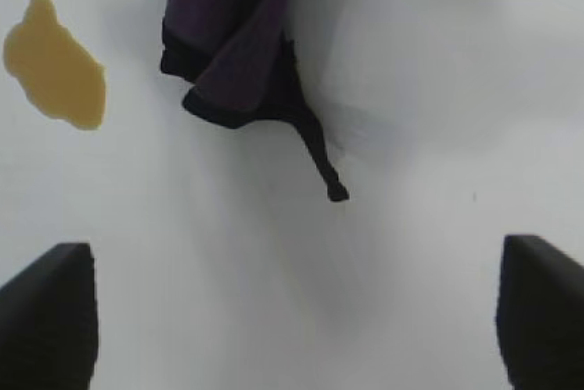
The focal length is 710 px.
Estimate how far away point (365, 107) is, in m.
0.274
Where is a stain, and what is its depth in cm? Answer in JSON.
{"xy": [61, 77], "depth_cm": 35.1}
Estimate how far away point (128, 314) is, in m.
0.356
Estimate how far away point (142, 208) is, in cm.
34.1
